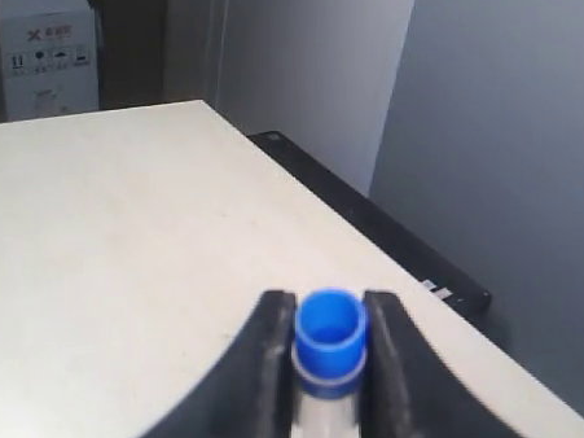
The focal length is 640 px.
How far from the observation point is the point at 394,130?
104.3cm

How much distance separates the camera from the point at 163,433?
0.075m

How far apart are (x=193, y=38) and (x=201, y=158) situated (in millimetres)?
968

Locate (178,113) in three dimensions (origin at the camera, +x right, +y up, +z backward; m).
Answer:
(-0.148, 0.138, -0.836)

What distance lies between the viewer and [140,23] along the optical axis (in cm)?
166.3

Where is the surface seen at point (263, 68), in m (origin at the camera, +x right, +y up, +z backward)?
(-0.062, 0.328, -1.373)

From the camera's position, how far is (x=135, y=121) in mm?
797

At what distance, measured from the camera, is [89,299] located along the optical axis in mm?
524

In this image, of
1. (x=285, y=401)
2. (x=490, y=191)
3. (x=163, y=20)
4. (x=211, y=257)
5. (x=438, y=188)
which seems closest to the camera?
(x=285, y=401)

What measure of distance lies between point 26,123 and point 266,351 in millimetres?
731

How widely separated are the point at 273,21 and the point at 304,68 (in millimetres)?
139

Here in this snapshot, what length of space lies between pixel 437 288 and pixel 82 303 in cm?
55.7

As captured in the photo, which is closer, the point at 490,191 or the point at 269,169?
the point at 269,169

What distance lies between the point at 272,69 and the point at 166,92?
593 millimetres

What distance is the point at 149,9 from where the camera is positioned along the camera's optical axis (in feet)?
5.449

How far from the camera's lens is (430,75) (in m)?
0.944

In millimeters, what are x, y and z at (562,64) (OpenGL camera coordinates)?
(328, 187, -747)

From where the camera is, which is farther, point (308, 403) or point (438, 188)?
point (438, 188)

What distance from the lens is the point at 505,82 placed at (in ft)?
2.710

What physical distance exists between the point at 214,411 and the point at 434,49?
2.999ft

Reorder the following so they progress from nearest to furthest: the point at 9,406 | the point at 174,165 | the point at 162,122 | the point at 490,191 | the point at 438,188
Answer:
1. the point at 9,406
2. the point at 174,165
3. the point at 162,122
4. the point at 490,191
5. the point at 438,188

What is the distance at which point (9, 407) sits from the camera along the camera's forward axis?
43.3 cm

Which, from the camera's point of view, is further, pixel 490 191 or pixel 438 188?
pixel 438 188
